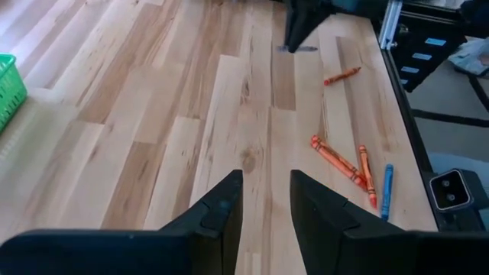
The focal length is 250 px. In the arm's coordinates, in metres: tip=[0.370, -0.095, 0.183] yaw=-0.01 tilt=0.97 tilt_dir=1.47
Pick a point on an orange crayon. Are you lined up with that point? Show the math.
Orange crayon: at (364, 156)
Going straight down, the gripper lands at: (233, 258)
Gap right in the picture ≈ 0.180 m
Gap up in the picture ≈ 0.134 m
Picture right, in the arm's axes = (cos(yaw), sin(yaw)) = (cos(-0.01), sin(-0.01)) = (1.000, -0.010)
Picture up, in the arm's axes = (-sin(yaw), cos(yaw)) = (0.010, 1.000)
Move = gap right · picture right + gap up · picture up = 0.180 · (1.000, -0.010) + 0.134 · (0.010, 1.000) = (0.181, 0.132) m
Target = tip + move = (0.370, -0.095) + (0.181, 0.132) = (0.551, 0.037) m
Length of the move = √(0.181² + 0.132²) = 0.224 m
Lined up (within 0.02 m)? 0.224 ≥ 0.02, so no
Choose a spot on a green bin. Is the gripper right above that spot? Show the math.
Green bin: at (12, 87)
Going straight down, the gripper lands at: (233, 258)
Gap right in the picture ≈ -0.286 m
Gap up in the picture ≈ 0.179 m
Picture right, in the arm's axes = (cos(yaw), sin(yaw)) = (cos(-0.01), sin(-0.01)) = (1.000, -0.010)
Picture up, in the arm's axes = (-sin(yaw), cos(yaw)) = (0.010, 1.000)
Move = gap right · picture right + gap up · picture up = -0.286 · (1.000, -0.010) + 0.179 · (0.010, 1.000) = (-0.284, 0.182) m
Target = tip + move = (0.370, -0.095) + (-0.284, 0.182) = (0.086, 0.087) m
Length of the move = √((-0.284)² + 0.182²) = 0.337 m
Lined up (within 0.02 m)? 0.337 ≥ 0.02, so no
